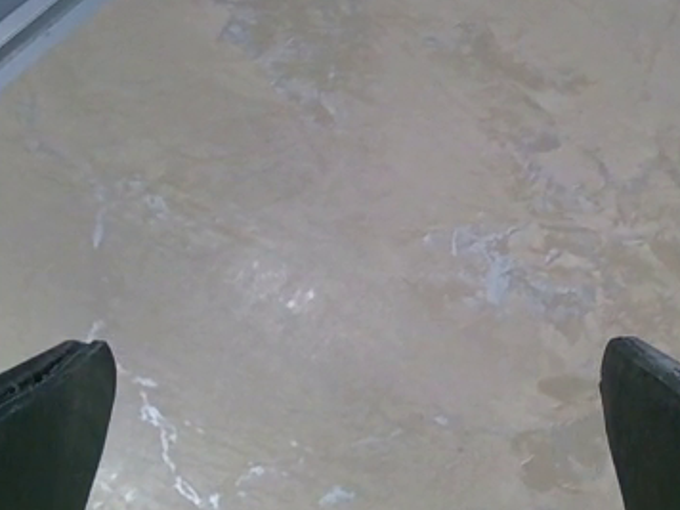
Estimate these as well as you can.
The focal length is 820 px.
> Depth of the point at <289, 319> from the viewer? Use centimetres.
approximately 33.8 centimetres
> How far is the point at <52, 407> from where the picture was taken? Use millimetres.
approximately 126 millimetres
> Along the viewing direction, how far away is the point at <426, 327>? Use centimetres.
approximately 34.4 centimetres
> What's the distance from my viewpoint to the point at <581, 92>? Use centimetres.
approximately 40.4 centimetres
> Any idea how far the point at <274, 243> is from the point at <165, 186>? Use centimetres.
approximately 5.3 centimetres
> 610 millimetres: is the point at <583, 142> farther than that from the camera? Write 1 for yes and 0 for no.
0
